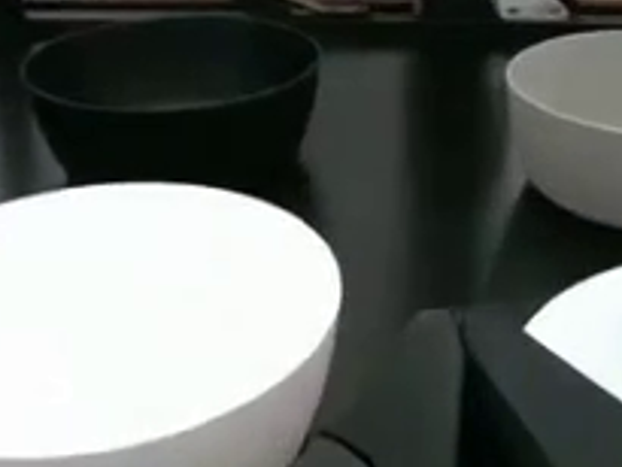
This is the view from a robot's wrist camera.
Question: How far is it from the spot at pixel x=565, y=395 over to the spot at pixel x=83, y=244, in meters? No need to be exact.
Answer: Approximately 0.32 m

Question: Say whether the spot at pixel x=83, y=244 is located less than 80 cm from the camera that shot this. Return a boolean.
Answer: True

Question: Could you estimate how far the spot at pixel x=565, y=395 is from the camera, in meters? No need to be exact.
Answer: Approximately 0.08 m

